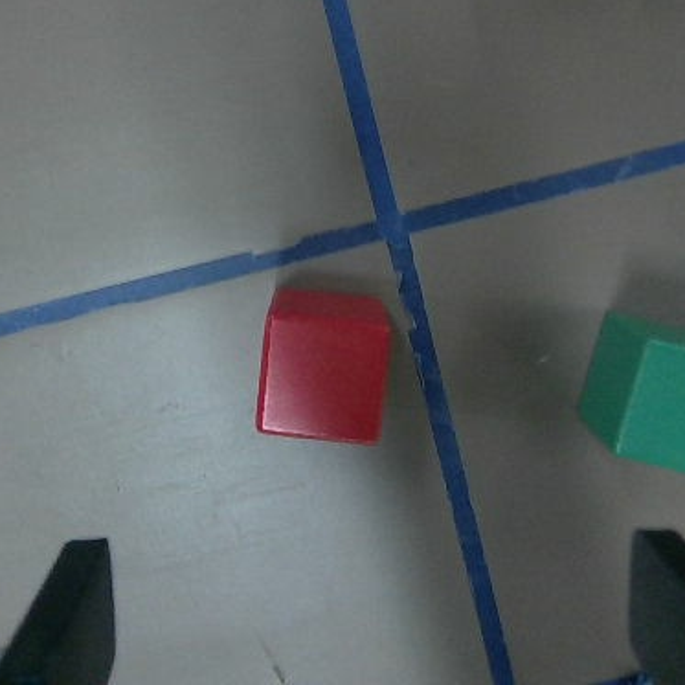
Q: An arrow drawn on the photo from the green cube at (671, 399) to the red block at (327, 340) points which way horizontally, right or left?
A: left
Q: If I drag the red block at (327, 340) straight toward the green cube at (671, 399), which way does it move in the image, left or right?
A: right
